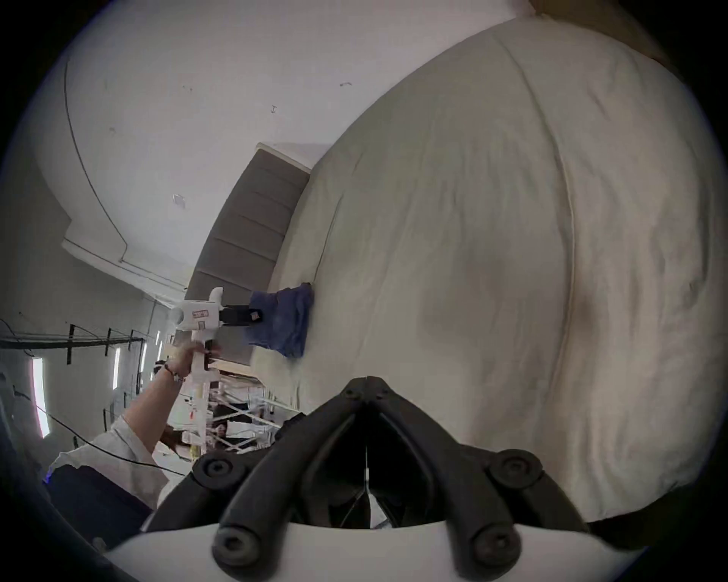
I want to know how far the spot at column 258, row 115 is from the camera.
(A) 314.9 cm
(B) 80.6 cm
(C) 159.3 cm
B
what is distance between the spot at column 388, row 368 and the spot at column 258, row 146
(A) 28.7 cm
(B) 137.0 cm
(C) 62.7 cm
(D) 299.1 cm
B
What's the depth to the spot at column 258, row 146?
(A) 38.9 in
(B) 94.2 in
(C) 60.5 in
A
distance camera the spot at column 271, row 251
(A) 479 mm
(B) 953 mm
B
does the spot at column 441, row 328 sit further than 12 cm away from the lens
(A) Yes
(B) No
A
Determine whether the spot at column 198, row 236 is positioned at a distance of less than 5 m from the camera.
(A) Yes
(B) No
A
